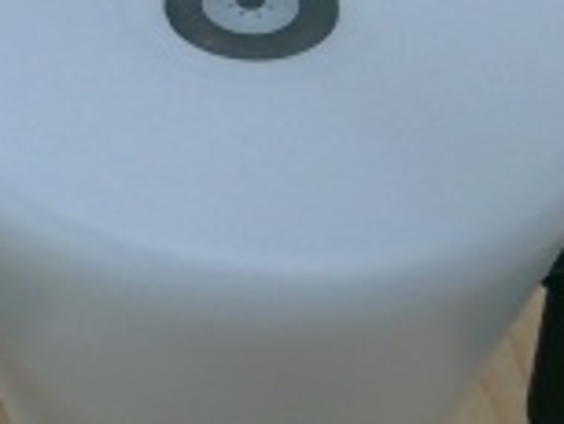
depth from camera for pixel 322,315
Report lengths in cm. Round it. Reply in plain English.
Pixel 322,315 appears at a camera distance of 6 centimetres.
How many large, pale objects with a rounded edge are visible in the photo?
One.
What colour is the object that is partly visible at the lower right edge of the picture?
The object at the lower right edge is black.
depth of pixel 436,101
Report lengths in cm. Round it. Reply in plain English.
From the look of it, pixel 436,101 is 7 centimetres from the camera.
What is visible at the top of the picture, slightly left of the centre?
It is a round fitting with a dark grey outer ring and a lighter disc inside it.
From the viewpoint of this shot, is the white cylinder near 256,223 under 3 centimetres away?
Nope.
